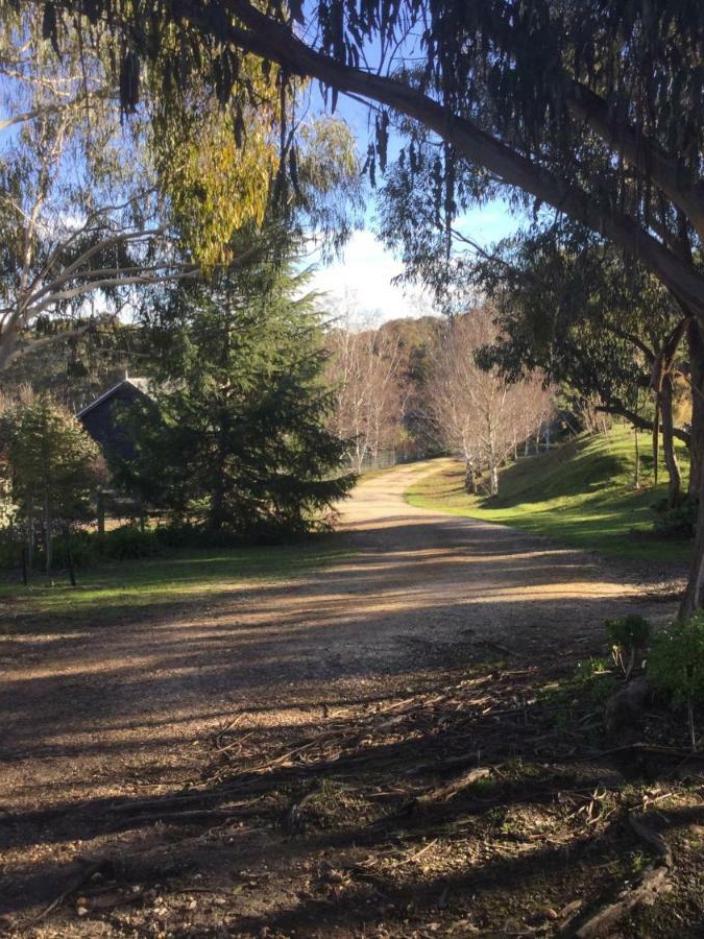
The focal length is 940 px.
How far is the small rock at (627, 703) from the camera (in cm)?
548.4
